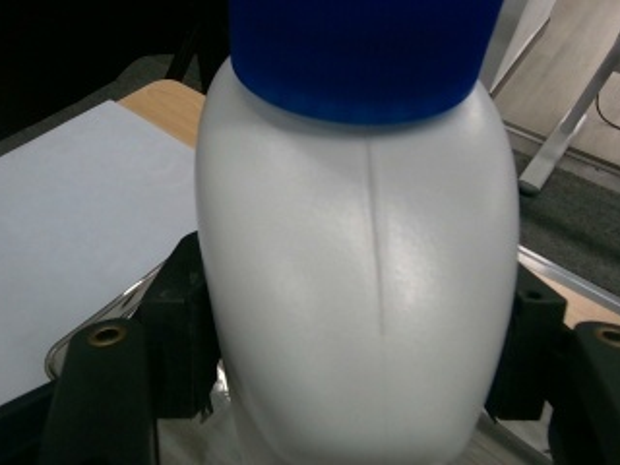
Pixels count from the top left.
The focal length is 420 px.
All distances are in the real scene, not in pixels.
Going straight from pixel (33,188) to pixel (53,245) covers 71 millimeters.
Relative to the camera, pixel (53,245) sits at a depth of 321 millimeters.
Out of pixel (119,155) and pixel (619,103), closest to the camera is pixel (119,155).
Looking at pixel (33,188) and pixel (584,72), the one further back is pixel (584,72).
